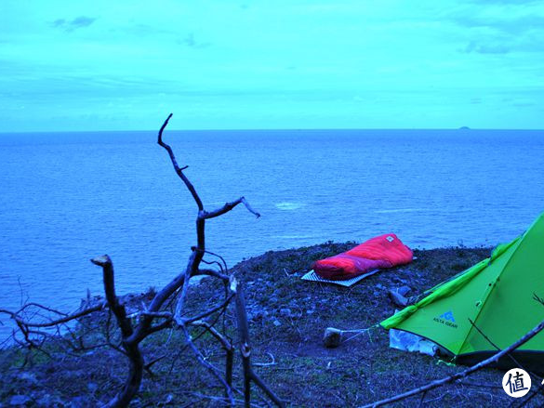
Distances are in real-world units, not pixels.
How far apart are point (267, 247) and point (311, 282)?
428 inches

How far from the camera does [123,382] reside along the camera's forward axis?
18.0ft

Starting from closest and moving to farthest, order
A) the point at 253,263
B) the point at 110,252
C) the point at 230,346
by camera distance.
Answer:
the point at 230,346
the point at 253,263
the point at 110,252

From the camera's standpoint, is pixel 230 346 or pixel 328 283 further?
pixel 328 283

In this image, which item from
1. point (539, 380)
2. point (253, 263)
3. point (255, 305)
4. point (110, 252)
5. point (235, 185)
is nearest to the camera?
point (539, 380)

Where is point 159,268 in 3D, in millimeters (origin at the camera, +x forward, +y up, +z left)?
(20248, -2359, 4121)

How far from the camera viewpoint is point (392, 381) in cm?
682

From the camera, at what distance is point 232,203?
3.62m

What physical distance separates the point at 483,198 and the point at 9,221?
32375mm

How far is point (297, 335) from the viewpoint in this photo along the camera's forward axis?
949cm

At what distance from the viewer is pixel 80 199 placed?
145 ft

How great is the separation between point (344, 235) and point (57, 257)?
12.4 m

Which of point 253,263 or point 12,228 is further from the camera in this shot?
point 12,228

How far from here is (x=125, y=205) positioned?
39.7 m

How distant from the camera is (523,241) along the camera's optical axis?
26.3ft

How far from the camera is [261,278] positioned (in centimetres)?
1311

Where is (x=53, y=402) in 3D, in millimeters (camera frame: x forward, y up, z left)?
(5028, -1799, 1972)

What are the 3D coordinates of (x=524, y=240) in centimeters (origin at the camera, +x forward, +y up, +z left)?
(801, -54, -378)

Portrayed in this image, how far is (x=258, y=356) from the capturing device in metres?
8.17

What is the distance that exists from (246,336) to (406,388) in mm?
3696

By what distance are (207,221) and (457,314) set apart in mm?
25679

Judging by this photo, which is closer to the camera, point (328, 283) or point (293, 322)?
point (293, 322)

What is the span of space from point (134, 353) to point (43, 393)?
1.77 m
